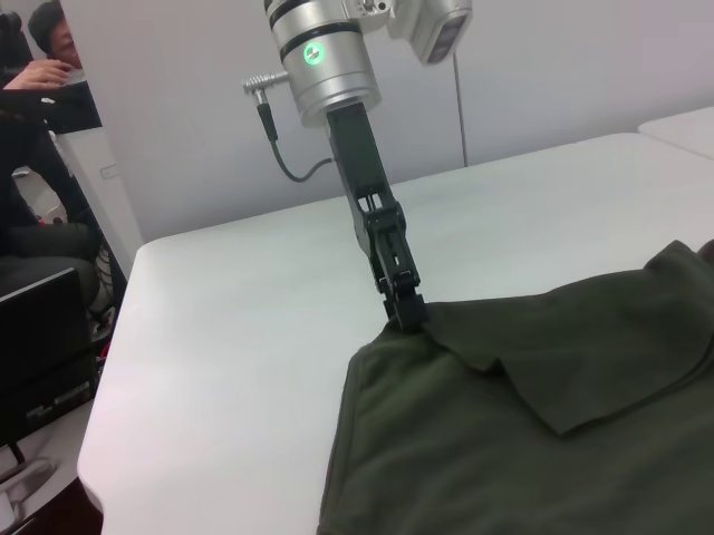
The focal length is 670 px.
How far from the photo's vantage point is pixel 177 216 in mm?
775

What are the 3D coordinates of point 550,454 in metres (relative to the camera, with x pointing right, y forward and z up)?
(0.095, 0.347, -0.095)

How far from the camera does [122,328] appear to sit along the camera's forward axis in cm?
56.6

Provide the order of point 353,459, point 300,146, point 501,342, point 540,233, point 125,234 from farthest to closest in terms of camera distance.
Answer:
point 125,234
point 300,146
point 540,233
point 501,342
point 353,459

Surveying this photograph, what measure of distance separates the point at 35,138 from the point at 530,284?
154.6cm

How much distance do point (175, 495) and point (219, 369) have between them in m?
0.12

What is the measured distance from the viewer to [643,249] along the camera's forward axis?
53.2cm

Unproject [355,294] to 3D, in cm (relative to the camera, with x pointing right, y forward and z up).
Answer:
(-0.7, 54.7, -2.1)

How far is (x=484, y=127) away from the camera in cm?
79.7

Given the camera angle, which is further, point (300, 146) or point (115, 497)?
point (300, 146)

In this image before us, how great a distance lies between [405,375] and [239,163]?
41.7cm

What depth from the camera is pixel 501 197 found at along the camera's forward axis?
687mm

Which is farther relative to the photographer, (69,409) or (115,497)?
(69,409)

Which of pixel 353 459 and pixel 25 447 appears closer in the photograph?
pixel 353 459

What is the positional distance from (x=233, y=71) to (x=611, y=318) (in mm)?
473

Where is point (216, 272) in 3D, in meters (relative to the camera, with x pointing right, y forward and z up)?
(-0.139, 0.641, -0.004)

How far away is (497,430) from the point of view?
0.37 meters

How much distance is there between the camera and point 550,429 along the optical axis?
36.3cm

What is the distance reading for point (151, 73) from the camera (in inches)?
27.58

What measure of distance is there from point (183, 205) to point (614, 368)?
0.53 m

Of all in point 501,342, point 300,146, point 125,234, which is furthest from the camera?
point 125,234

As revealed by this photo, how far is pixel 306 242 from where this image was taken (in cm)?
67.0

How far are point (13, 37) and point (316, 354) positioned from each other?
1.82 m
